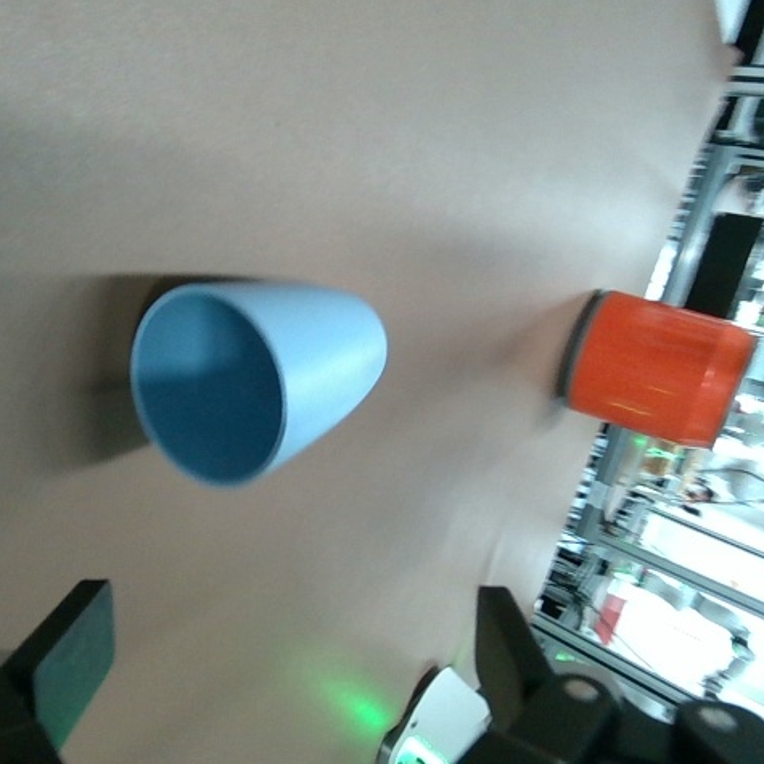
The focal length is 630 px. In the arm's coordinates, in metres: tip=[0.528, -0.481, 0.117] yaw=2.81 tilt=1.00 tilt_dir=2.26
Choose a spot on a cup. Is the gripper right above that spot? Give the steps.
Cup: at (258, 378)
Where the gripper would land: (42, 455)
Error right in the image ~ 0.098 m
Error up in the image ~ -0.009 m (measured in the arm's xy plane; from this camera angle, the point appears above the landing spot)
Image right, in the arm's axes = (cos(yaw), sin(yaw)) = (cos(2.81), sin(2.81)) = (-0.946, 0.326)
Image up, in the arm's axes = (-sin(yaw), cos(yaw)) = (-0.326, -0.946)
Move = error right * image right + error up * image up = 0.098 * (-0.946, 0.326) + (-0.009) * (-0.326, -0.946) = (-0.090, 0.040) m
Target = tip + move = (0.528, -0.481) + (-0.090, 0.040) = (0.438, -0.441) m
Distance to move = sqrt((-0.090)**2 + 0.040**2) = 0.098 m
Lined up (within 0.02 m)? 0.098 >= 0.02, so no
